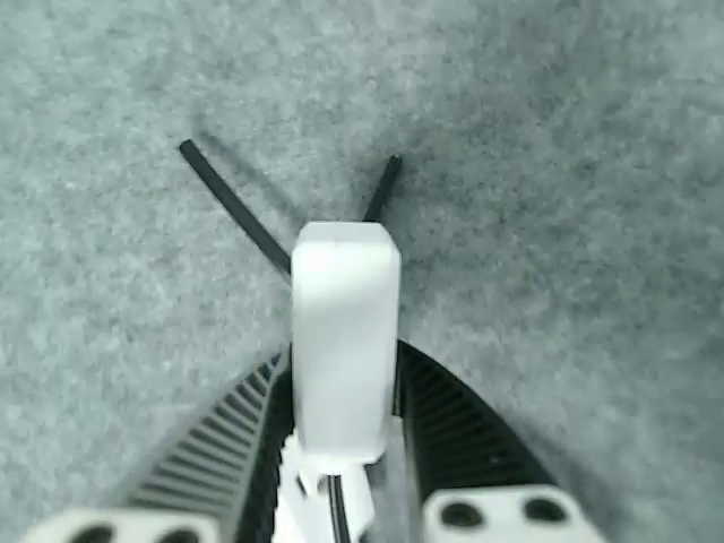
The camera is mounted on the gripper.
Question: is the spot at pixel (24, 497) behind the spot at pixel (458, 257) depth-wise
Yes or no?
Answer: Yes

Question: For this image, determine the depth of the spot at pixel (672, 256). In cm, please. Leave out the unit.
Answer: 14.2

Question: quick q: the white block at (345, 284) under 6.5 cm from the cam? Yes or no?
Answer: No

